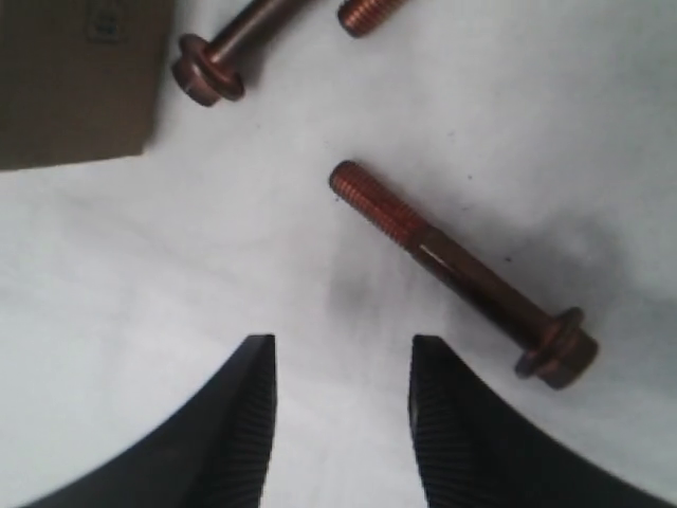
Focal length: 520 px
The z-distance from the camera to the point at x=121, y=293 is eighteen centimetres.
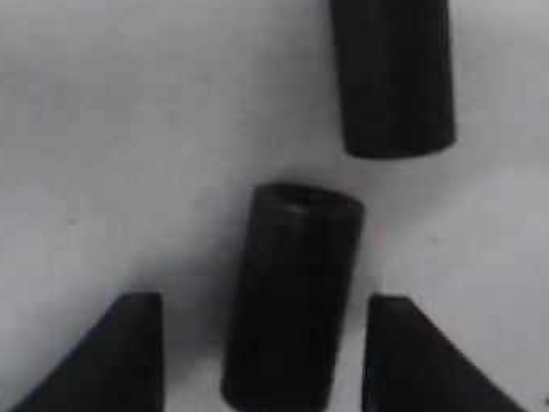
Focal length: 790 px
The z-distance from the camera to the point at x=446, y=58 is twelve centimetres.
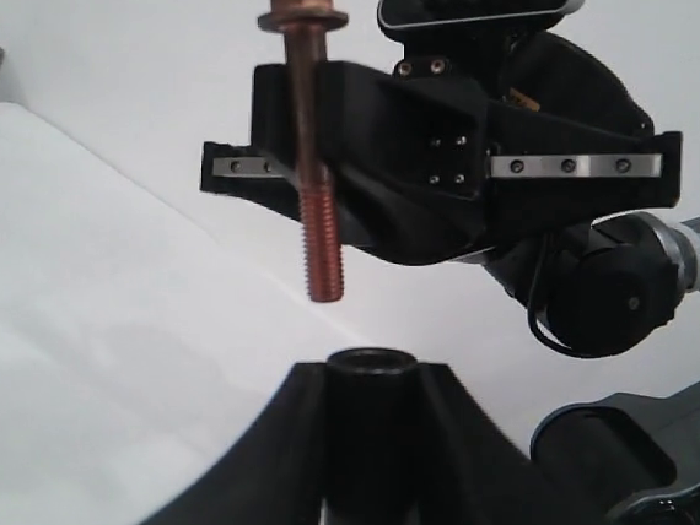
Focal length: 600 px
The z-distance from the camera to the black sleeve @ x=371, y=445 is eleven centimetres.
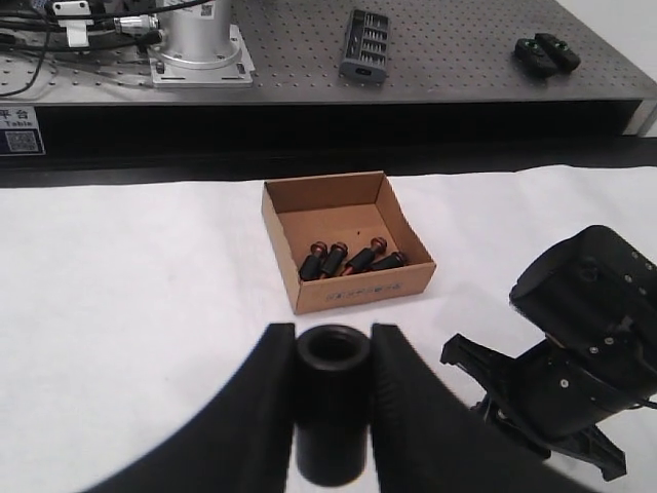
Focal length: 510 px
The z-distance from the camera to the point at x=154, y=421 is forty-two centimetres.
